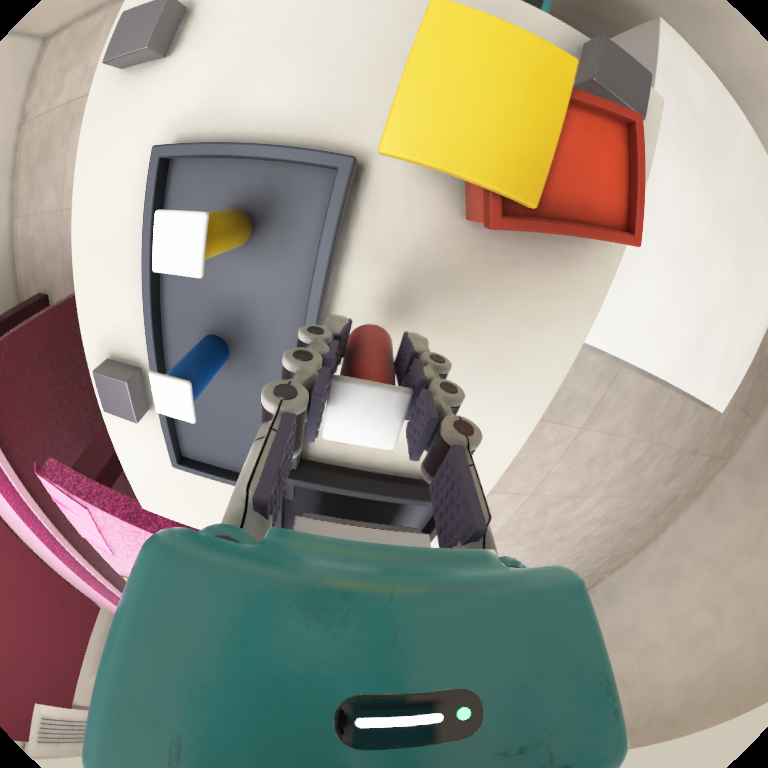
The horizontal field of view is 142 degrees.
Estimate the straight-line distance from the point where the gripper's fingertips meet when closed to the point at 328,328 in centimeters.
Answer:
2.6

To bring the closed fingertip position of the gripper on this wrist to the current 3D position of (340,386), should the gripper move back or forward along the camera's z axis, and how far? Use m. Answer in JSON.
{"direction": "back", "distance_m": 0.028}

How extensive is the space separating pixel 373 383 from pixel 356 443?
1.26 inches

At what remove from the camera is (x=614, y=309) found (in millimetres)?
391

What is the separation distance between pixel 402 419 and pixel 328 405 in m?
0.032

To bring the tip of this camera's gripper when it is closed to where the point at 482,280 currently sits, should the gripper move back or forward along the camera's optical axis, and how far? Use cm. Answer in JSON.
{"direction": "forward", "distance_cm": 6.3}

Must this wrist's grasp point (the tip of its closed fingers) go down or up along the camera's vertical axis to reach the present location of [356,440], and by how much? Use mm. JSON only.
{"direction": "down", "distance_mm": 37}

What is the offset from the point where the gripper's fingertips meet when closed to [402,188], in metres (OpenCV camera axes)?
(0.018, -0.117, 0.028)

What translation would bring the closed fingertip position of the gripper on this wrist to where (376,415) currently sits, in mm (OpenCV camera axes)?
(3, 25, -20)

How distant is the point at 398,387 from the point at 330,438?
3.9cm

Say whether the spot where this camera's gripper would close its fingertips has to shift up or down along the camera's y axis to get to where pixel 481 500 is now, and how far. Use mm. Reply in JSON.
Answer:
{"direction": "down", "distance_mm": 43}

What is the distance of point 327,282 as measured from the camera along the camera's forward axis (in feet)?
0.657

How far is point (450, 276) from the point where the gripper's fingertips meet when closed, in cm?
10.4

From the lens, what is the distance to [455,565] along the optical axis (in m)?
0.048

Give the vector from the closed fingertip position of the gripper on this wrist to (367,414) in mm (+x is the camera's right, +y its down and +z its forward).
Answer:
(-1, 25, -21)

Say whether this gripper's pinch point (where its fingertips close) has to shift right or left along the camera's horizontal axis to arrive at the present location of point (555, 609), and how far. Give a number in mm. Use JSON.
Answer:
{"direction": "right", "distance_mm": 35}

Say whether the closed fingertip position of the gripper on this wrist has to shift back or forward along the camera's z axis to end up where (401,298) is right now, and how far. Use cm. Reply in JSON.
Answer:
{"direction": "forward", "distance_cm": 7.0}

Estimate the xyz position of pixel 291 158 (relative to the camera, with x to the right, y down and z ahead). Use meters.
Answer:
(-0.055, -0.135, 0.146)

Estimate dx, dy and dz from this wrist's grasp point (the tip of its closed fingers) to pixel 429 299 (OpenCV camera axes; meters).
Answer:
(0.039, -0.050, 0.071)

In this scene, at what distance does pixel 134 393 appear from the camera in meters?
0.236
